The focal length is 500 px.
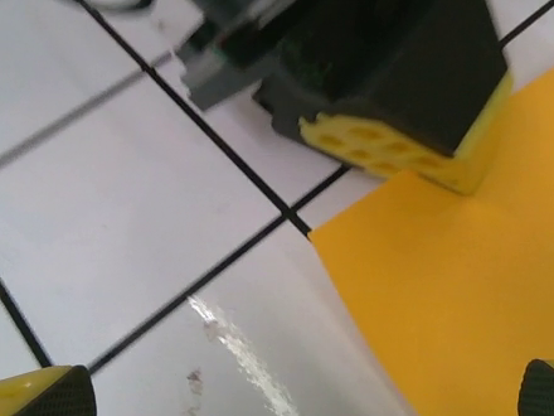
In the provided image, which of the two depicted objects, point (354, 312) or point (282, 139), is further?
point (282, 139)

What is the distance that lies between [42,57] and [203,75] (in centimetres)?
12.6

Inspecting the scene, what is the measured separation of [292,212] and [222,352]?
58mm

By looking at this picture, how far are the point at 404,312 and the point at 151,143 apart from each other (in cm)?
12.4

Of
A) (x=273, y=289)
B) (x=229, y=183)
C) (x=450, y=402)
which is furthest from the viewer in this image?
(x=229, y=183)

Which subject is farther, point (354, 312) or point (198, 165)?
point (198, 165)

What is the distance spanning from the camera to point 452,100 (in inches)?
5.23

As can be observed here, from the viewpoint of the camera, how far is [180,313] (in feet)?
0.58

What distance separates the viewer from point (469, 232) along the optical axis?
17.9cm

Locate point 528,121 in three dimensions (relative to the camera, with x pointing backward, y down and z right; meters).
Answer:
(-0.201, -0.036, 0.104)

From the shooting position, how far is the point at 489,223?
0.591 feet

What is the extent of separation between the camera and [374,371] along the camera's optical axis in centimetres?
16.5

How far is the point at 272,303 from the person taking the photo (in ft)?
0.58

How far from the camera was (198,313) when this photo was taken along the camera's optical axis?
0.18 metres

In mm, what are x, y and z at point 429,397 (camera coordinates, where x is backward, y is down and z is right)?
(-159, 61, 50)

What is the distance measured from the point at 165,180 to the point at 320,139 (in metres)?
0.07

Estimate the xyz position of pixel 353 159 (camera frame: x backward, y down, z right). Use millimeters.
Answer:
(-170, -17, 26)

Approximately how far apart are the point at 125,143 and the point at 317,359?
4.74 inches

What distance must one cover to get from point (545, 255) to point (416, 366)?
2.48 inches

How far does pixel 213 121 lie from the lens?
216 millimetres

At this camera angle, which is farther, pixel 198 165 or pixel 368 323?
pixel 198 165

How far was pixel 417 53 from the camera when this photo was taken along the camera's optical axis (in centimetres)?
12.6

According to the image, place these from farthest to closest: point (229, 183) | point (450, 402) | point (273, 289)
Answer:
point (229, 183) → point (273, 289) → point (450, 402)
